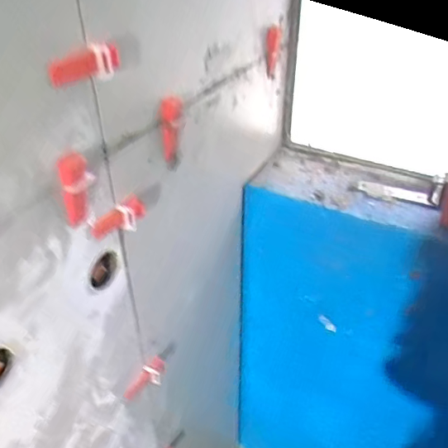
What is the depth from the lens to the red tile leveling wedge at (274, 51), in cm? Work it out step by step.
Edge pixels: (275, 25), (269, 77)
Physical size across the view: about 7.4 cm
Size in the image = sqrt((275 - 269)^2 + (77 - 25)^2) = 52 px
Focal length: about 470 px
Depth = focal length * physical size / size in the image = 470 * 7.4 / 52 = 66.9 cm
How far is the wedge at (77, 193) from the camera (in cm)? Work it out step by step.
Edge pixels: (66, 153), (80, 224)
Physical size across the view: about 6.6 cm
Size in the image = sqrt((80 - 66)^2 + (224 - 153)^2) = 72 px
Depth = focal length * physical size / size in the image = 470 * 6.6 / 72 = 43.1 cm
